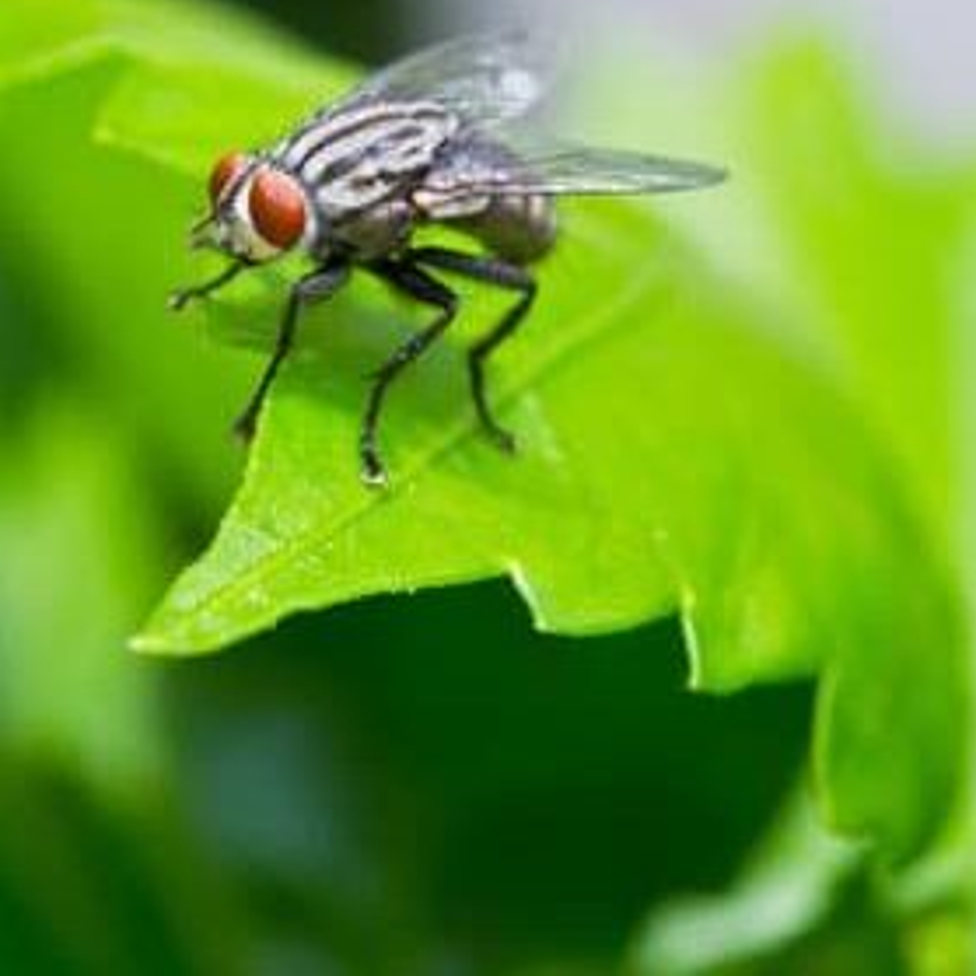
Operator: The fly: how long? Tell me briefly.
Robot: Approximately 1.2 centimetres.
Operator: Depth reading at the fly? Tell me briefly.
Robot: Estimated at 11.7 centimetres.
Operator: need distance the fly located at [404, 194] to the green leaf located at [589, 376]
Tell me briefly.
Robot: Around 1.0 centimetres.
Operator: So how far away from us is the green leaf located at [589, 376] in this picture? Tell me briefly.
Robot: Roughly 10.8 centimetres from the viewpoint.
